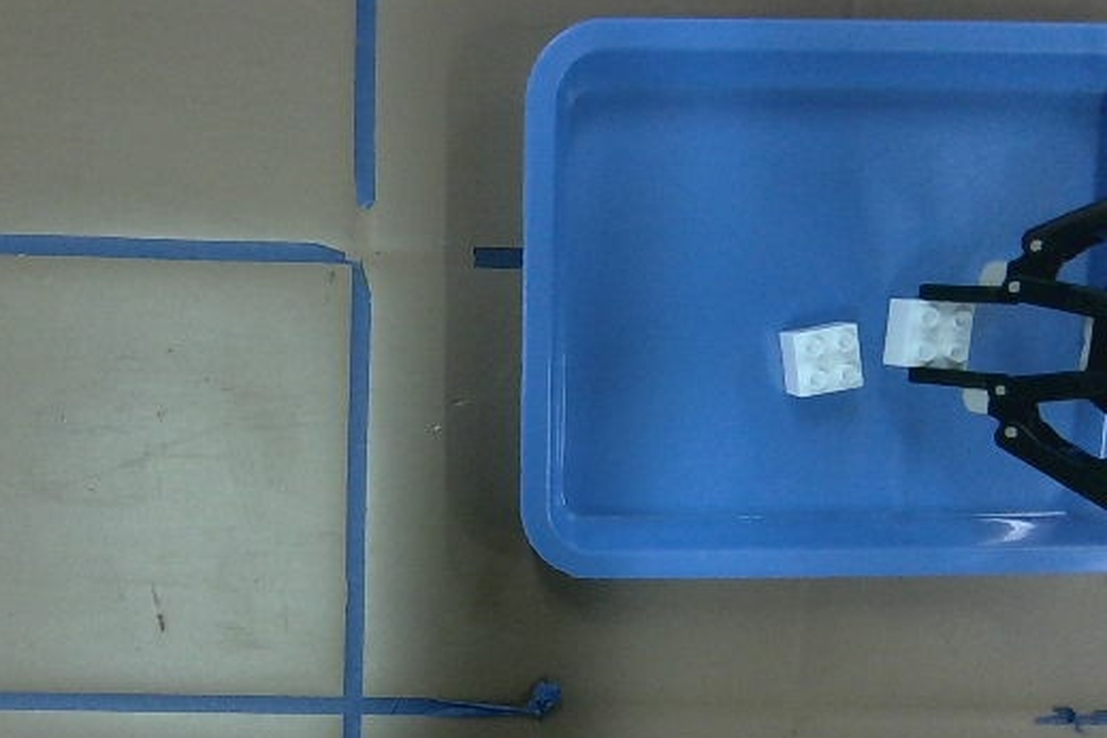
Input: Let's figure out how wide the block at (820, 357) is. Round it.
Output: 4 centimetres
